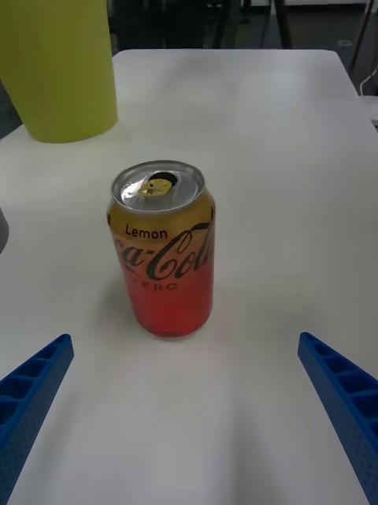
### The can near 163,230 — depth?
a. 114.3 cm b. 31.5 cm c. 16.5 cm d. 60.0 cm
c.

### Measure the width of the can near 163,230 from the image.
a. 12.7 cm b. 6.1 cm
b.

